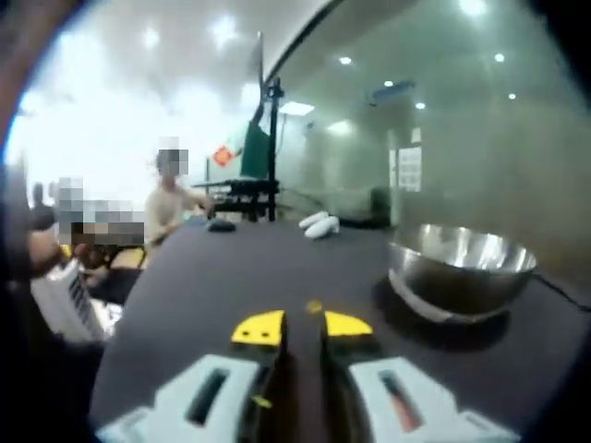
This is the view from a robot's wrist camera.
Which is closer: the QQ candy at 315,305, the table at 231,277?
The QQ candy.
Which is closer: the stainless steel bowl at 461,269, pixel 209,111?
The stainless steel bowl at 461,269.
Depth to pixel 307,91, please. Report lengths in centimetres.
It's roughly 112.5 cm from the lens.
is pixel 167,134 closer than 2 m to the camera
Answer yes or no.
No
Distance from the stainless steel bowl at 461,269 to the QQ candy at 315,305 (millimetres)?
My estimate is 164 mm.
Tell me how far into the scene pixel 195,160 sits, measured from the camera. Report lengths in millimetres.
Roughly 2869 mm from the viewpoint.
